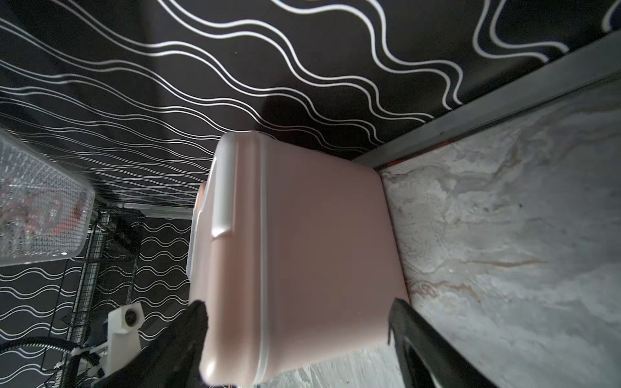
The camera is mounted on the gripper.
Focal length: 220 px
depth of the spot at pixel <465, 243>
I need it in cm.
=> about 14.7 cm
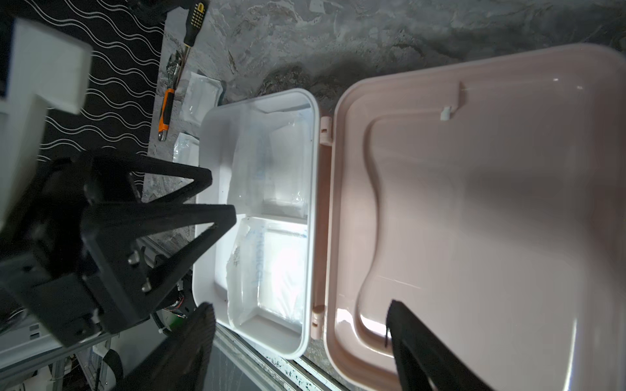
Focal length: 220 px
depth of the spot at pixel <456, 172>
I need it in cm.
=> about 16.1 cm
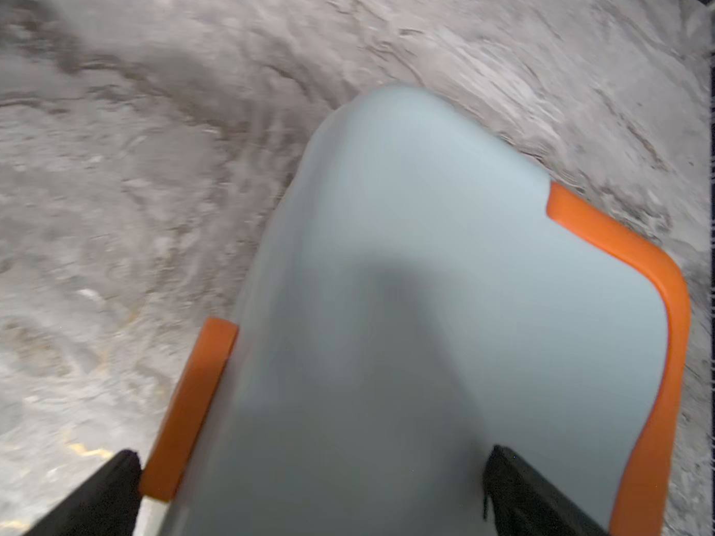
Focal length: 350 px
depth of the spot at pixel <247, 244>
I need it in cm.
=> about 23.0 cm
